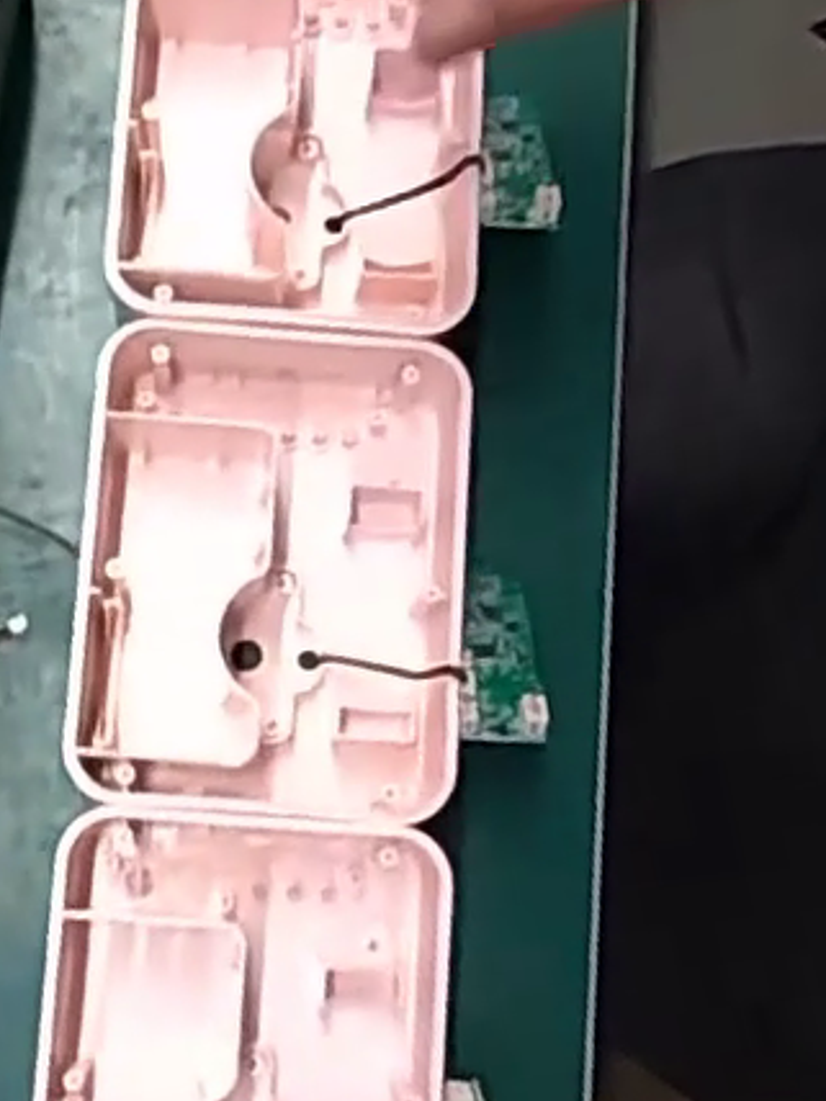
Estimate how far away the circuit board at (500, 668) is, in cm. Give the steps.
Edges: (497, 573), (497, 746)
Physical span ≈ 4.6 cm
Span in the image = 746 − 573 = 173 px
Focal length ≈ 1530 px
Depth = focal length × physical span ÷ span in the image = 1530 × 4.6 ÷ 173 = 40.7 cm
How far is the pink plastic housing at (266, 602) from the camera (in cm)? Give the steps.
Edges: (273, 329), (273, 815)
Physical span ≈ 13.1 cm
Span in the image = 815 − 329 = 486 px
Depth = focal length × physical span ÷ span in the image = 1530 × 13.1 ÷ 486 = 41.2 cm
